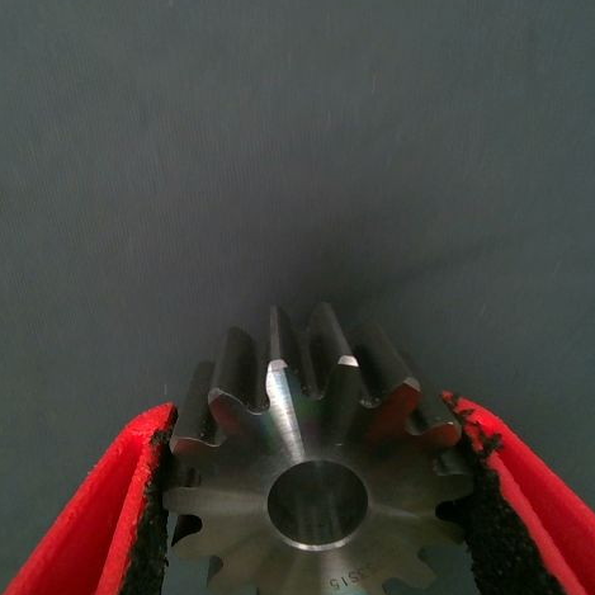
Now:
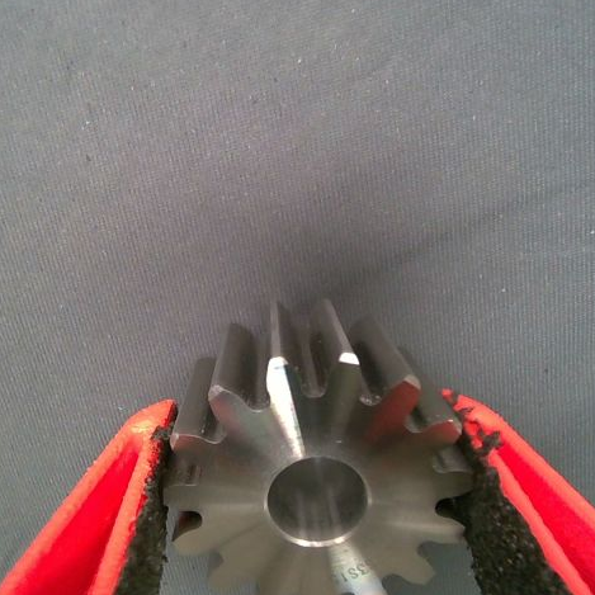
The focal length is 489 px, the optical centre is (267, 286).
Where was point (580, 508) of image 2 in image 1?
on the gripper
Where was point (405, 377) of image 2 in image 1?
on the gripper
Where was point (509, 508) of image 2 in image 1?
on the gripper
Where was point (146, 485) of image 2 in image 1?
on the gripper
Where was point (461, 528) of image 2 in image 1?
on the gripper
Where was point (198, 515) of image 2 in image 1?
on the gripper
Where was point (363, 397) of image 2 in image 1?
on the gripper
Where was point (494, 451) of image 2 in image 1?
on the gripper
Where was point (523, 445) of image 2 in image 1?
on the gripper
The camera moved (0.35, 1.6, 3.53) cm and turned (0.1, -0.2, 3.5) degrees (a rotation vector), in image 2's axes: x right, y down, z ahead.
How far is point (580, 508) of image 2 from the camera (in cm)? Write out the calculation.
In image 1: it moves with the camera, so can't triangulate
Depth by eye ~ 6.3 cm
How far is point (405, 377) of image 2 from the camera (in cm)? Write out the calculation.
In image 1: it moves with the camera, so can't triangulate
Depth by eye ~ 7.0 cm
